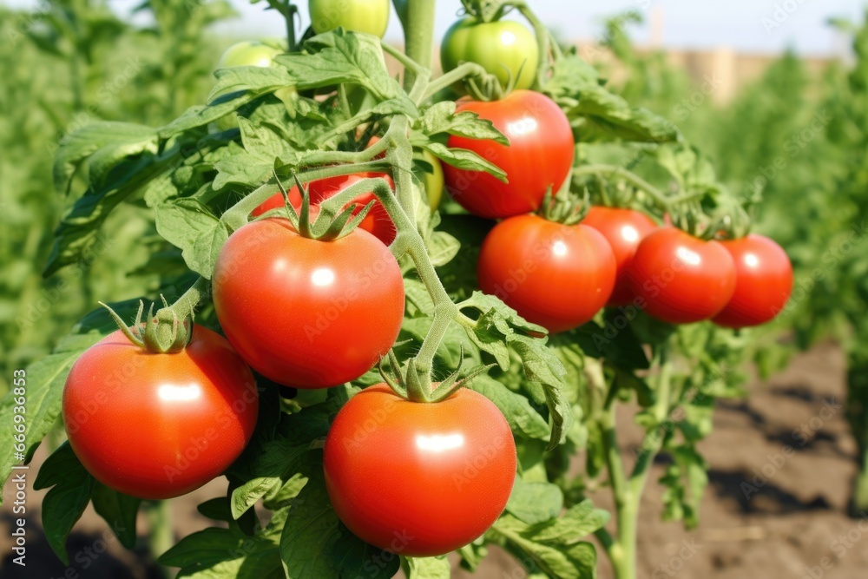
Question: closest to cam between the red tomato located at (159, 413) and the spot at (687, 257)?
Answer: The red tomato located at (159, 413).

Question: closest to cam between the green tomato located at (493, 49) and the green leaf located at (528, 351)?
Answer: The green leaf.

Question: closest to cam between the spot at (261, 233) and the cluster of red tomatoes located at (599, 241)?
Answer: The spot at (261, 233).

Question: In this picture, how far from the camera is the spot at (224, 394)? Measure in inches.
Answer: Roughly 19.4 in.

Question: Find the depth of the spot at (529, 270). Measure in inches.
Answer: Roughly 24.0 in.

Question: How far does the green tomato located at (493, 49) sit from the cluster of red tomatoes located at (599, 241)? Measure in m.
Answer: Roughly 0.117 m.

